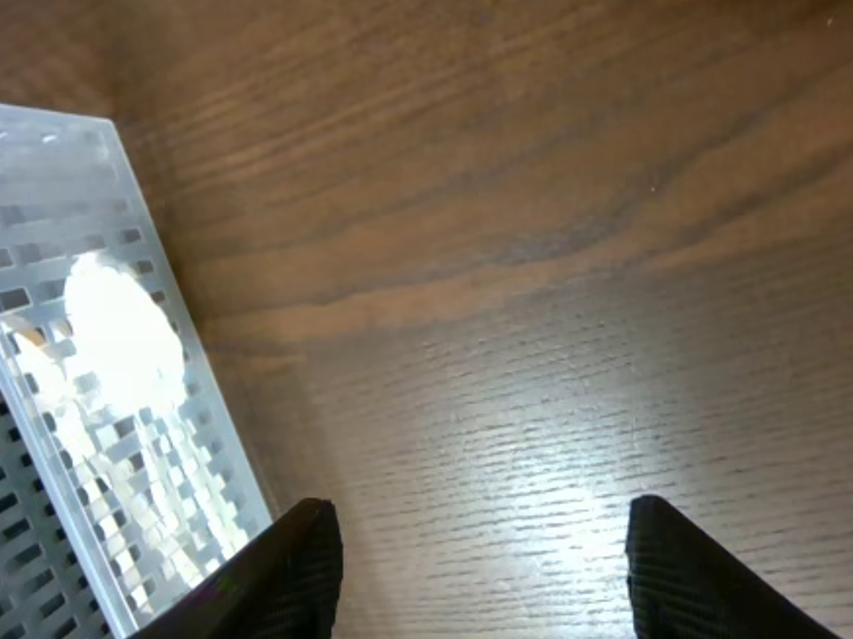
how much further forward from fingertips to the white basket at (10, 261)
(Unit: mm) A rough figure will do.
Around 119 millimeters.

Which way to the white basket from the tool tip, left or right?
Left.

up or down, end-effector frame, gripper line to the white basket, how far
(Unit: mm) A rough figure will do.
2 millimeters up.

